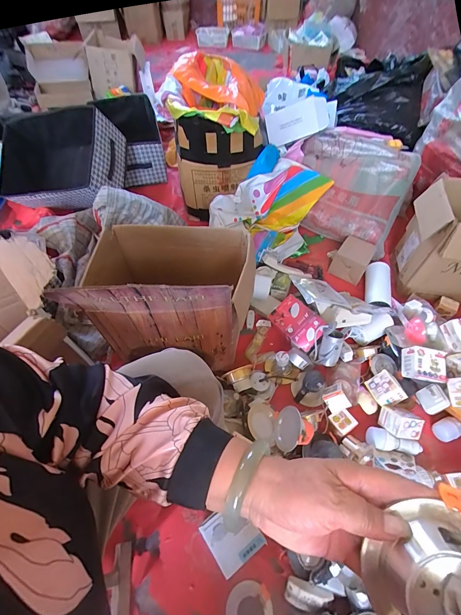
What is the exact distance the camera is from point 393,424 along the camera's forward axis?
72.7 cm

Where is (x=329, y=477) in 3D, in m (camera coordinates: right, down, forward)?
(0.073, 0.125, 0.222)

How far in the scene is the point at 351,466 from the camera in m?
0.235

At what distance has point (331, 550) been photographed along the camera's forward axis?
0.234m

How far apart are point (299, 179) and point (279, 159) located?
12.0 cm

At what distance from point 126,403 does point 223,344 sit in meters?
0.445

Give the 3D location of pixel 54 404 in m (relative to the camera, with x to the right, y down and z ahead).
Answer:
(-0.139, 0.077, 0.239)

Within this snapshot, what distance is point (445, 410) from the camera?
0.769m

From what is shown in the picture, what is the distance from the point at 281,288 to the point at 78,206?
0.882 m

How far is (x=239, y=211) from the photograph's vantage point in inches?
45.64

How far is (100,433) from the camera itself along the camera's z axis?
0.273 meters

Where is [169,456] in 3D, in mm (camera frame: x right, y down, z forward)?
(-53, 127, 259)

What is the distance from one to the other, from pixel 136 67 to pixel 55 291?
64.17 inches

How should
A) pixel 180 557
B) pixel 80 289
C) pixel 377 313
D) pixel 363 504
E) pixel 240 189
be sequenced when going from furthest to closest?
1. pixel 240 189
2. pixel 377 313
3. pixel 180 557
4. pixel 80 289
5. pixel 363 504

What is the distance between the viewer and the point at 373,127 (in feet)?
4.211

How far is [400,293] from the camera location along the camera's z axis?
1.027 metres

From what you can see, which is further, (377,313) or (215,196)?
(215,196)

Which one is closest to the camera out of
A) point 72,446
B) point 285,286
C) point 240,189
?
point 72,446

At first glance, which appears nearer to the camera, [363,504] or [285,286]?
[363,504]

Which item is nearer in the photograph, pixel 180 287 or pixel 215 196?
pixel 180 287

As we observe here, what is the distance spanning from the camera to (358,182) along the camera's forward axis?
109.3cm

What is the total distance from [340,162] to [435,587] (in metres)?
1.191

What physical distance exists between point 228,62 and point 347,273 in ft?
2.986
